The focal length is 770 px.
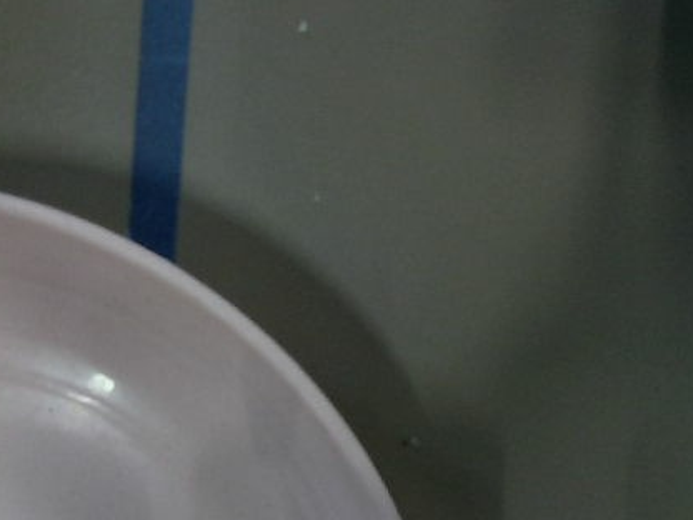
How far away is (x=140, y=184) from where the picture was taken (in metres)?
0.150

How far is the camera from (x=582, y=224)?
0.147 m

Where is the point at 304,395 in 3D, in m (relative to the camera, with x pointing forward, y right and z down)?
(0.141, -0.008, 0.025)

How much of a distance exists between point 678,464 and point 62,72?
0.141 meters

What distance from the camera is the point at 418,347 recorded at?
0.150 meters

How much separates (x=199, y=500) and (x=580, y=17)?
0.117 metres

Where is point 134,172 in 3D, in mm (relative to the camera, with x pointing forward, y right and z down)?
(149, -41, -17)

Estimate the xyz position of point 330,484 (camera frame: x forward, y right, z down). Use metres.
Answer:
(0.143, -0.003, 0.042)

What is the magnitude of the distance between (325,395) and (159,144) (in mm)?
58

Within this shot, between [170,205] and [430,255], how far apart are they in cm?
5.1

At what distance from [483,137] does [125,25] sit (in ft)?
0.230

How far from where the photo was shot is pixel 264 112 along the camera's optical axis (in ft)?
0.483

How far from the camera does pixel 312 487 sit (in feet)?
0.474

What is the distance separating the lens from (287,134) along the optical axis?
14.7cm

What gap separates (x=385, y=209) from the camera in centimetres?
14.8

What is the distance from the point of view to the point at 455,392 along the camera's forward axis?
0.151 metres

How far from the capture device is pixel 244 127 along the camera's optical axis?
148mm
